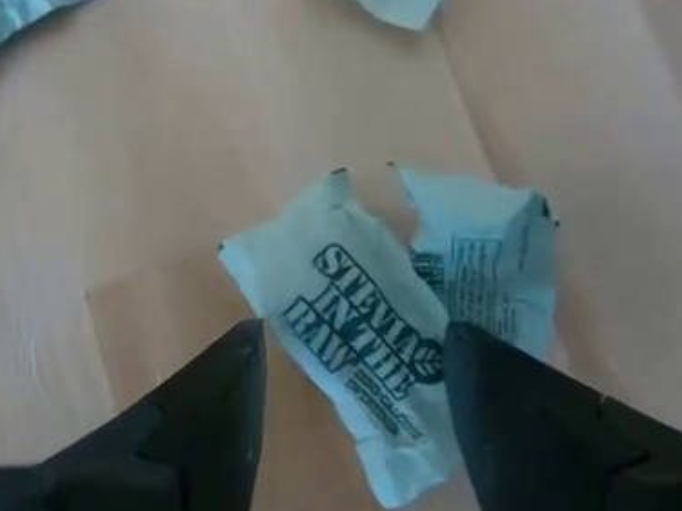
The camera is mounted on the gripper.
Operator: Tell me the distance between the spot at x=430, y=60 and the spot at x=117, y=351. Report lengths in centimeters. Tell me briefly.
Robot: Taking depth into account, the spot at x=430, y=60 and the spot at x=117, y=351 are 8.8 centimeters apart.
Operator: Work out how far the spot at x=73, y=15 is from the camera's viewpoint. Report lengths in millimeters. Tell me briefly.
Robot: Seen from the camera, the spot at x=73, y=15 lies at a depth of 119 millimeters.
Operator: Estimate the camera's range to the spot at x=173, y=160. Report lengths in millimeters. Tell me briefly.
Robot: The z-distance from the camera to the spot at x=173, y=160 is 118 millimeters.
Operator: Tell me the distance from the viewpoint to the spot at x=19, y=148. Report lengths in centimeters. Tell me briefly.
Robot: The spot at x=19, y=148 lies at roughly 11.5 centimeters from the camera.
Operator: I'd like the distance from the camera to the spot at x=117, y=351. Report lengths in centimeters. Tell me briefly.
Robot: The z-distance from the camera to the spot at x=117, y=351 is 11.2 centimeters.
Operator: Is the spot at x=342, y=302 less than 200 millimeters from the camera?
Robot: Yes
